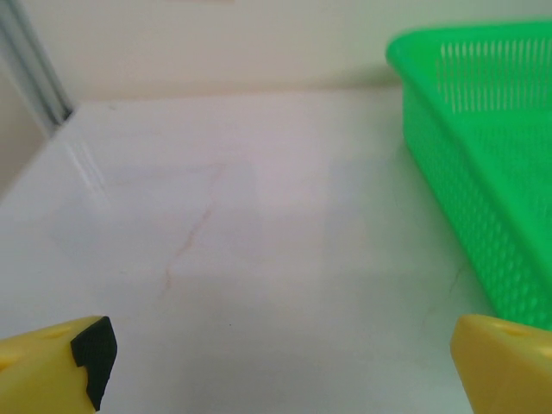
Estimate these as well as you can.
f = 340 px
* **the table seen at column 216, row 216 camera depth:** 11.6 in
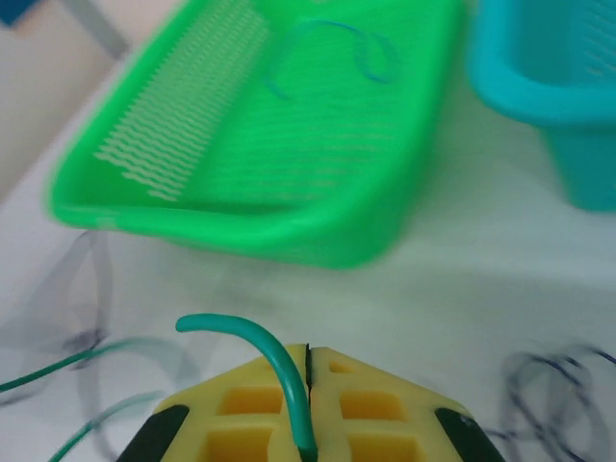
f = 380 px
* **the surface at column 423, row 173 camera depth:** 9.7 in
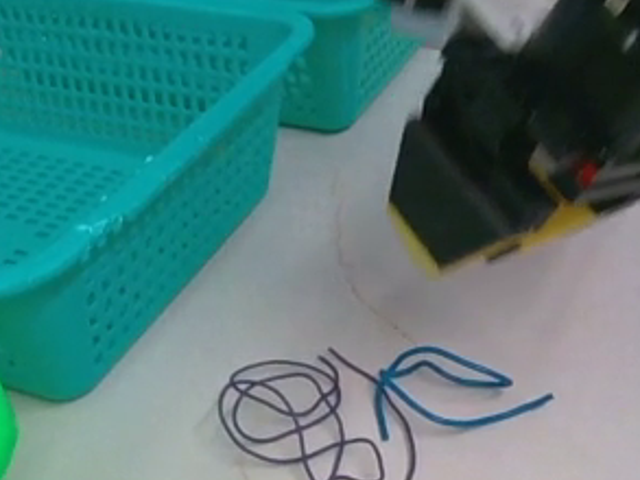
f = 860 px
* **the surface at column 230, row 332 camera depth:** 17.4 in
